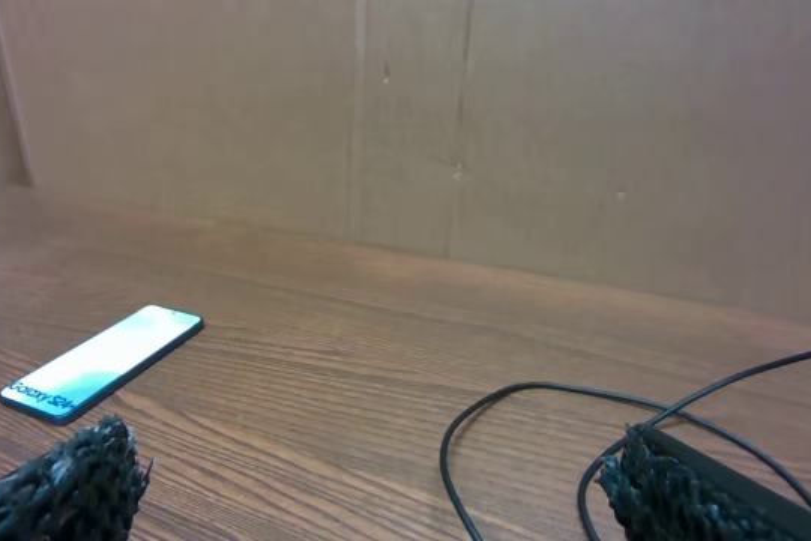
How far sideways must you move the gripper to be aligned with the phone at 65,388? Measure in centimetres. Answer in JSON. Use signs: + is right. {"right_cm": -26.2}
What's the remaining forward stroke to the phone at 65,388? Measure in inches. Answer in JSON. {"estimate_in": 9.6}
